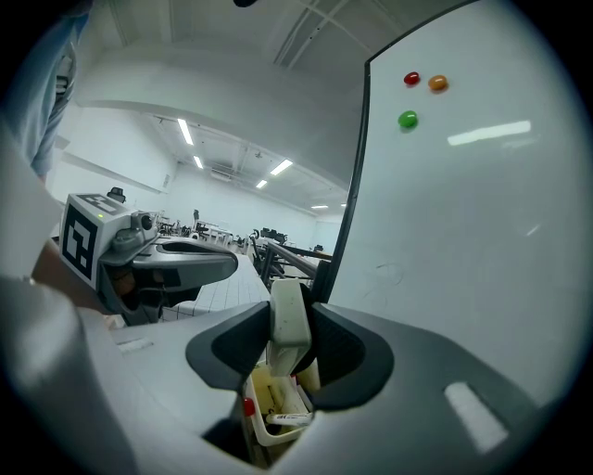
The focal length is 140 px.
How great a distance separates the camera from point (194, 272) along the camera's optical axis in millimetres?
111

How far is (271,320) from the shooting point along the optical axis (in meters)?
0.091

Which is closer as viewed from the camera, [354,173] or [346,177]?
[354,173]

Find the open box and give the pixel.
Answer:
(273, 410)

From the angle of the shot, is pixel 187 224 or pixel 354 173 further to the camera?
pixel 187 224

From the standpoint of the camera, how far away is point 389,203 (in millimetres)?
152

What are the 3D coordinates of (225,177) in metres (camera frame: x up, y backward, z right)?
(2.200, -4.773, -2.657)

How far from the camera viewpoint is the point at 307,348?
7.8cm

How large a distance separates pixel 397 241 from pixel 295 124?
1.995m

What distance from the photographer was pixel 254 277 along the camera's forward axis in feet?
3.715

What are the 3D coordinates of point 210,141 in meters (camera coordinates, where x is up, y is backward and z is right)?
(2.841, -3.373, -2.559)

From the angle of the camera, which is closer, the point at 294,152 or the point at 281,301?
the point at 281,301

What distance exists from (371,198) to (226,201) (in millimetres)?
5701

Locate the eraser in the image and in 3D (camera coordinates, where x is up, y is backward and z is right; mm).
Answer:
(289, 315), at (-56, -89, -4)

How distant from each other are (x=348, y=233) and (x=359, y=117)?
8.994 feet

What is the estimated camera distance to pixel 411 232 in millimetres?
121

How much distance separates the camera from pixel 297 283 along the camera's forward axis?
0.355 ft

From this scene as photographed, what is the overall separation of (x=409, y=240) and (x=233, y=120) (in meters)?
1.880

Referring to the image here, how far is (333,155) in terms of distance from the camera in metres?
1.826
